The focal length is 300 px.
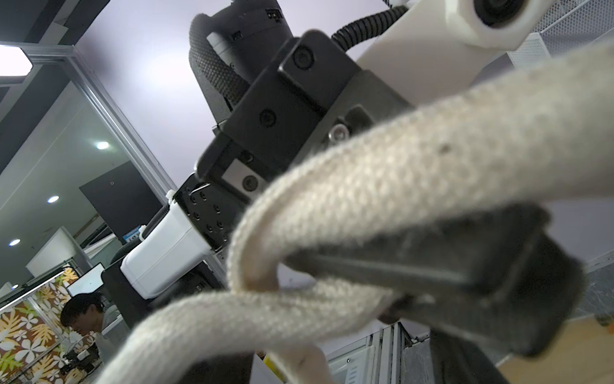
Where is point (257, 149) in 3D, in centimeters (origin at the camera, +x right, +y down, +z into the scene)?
(-1.7, -1.5, 11.2)

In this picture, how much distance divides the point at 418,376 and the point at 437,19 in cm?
61.5

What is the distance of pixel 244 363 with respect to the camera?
0.096 meters

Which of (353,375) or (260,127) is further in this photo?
(353,375)

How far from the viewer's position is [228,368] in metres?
0.087

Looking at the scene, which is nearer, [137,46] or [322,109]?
[322,109]

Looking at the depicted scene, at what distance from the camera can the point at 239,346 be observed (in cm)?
7.0

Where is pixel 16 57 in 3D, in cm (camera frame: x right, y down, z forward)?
(-57.3, -25.6, 64.0)

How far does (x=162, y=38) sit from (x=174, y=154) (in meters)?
0.252

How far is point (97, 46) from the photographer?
2.436ft

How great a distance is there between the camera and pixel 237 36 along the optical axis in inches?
6.59

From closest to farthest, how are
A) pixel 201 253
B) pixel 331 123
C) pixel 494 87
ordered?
pixel 494 87 → pixel 331 123 → pixel 201 253

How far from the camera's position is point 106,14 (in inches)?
27.75

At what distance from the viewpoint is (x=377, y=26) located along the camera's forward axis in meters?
0.138

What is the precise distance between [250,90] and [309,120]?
2.4 centimetres

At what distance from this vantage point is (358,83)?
0.099 meters

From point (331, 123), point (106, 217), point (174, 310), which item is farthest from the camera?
point (106, 217)

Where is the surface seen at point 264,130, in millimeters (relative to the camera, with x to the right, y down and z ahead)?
(-15, -22, 111)

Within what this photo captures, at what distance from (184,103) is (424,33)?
27.36 inches

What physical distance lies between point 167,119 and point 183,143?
0.064 meters

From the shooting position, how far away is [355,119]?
0.094 m

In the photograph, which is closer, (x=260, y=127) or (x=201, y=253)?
(x=260, y=127)

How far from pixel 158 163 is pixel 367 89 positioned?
79.9cm
